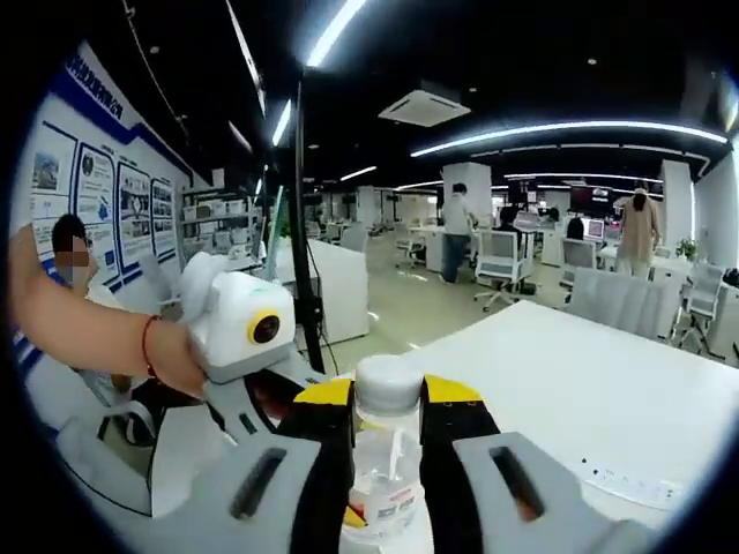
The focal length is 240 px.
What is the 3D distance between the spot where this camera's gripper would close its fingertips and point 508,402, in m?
0.386

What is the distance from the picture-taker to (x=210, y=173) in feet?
11.940

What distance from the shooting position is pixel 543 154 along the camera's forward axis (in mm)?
4128

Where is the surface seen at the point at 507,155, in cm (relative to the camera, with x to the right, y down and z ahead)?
(295.5, -269.2, 477.3)

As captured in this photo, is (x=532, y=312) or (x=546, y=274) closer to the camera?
(x=532, y=312)

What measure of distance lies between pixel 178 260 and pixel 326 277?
116.04 inches

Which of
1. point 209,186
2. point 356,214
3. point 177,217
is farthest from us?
point 356,214

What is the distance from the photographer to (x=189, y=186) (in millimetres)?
3424

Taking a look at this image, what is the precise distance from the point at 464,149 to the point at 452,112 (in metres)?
2.411

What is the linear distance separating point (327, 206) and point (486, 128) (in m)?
3.795

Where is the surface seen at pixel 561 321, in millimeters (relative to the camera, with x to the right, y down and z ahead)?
(607, 179, 648)

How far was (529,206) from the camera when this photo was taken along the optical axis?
292.8 cm

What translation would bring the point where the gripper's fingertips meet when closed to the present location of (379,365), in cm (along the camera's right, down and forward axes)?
(-1.3, -0.9, -1.8)

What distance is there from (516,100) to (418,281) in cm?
318.2

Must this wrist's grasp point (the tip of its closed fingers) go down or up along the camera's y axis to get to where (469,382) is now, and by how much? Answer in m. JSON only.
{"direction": "down", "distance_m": 0.182}

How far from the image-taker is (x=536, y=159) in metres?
4.405

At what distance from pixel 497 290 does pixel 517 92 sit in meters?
2.666

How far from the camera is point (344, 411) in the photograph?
77 millimetres

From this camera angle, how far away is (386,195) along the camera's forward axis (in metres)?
5.401

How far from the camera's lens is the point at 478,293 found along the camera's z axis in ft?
10.037

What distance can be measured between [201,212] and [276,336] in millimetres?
4650

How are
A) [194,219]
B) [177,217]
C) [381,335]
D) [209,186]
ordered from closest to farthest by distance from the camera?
[381,335]
[177,217]
[194,219]
[209,186]

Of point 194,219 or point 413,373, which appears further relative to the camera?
point 194,219

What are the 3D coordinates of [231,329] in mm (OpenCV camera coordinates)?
(-88, 36, 120)

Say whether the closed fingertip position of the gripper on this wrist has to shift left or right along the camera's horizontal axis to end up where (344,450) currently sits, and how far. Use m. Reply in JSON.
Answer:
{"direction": "left", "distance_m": 0.022}

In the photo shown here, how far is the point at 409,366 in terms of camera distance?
11.0cm

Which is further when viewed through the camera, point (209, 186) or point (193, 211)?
point (209, 186)
